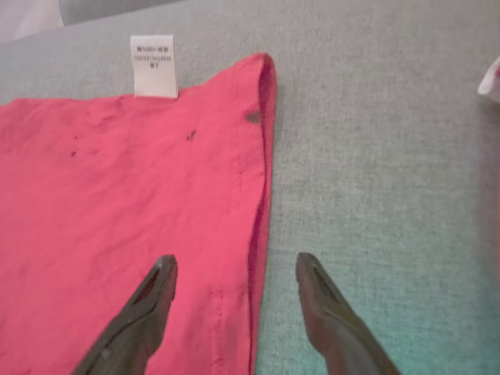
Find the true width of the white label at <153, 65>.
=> about 2.7 centimetres
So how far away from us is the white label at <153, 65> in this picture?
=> about 18.2 centimetres
